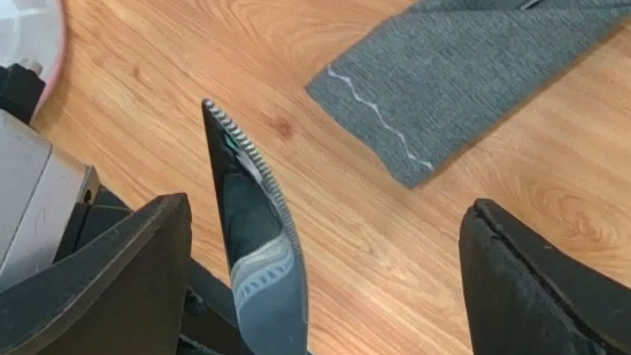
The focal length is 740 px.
Question: whats closer to the camera the surface at (390, 296) or the surface at (510, 24)
Answer: the surface at (510, 24)

Question: Now determine: the surface at (601, 226) or the surface at (202, 94), which is farther from the camera?
Answer: the surface at (202, 94)

Question: If I'm looking through this camera, how far away is the surface at (148, 61), in inches?
Answer: 21 in

Question: How far does the surface at (438, 308) lie from the point of view of this shot, in inches?
Answer: 18 in

Question: distance from the surface at (391, 183) to the surface at (510, 24), in inches?
Answer: 5 in

Question: I'd like to know the distance between the surface at (202, 94) and the surface at (148, 61). (in inches)
Answer: 2 in

Question: dist the surface at (601, 226) to the surface at (390, 296), in inches?
Answer: 5 in

Question: Depth estimate for the surface at (391, 183), please. (in inches)
Answer: 18 in

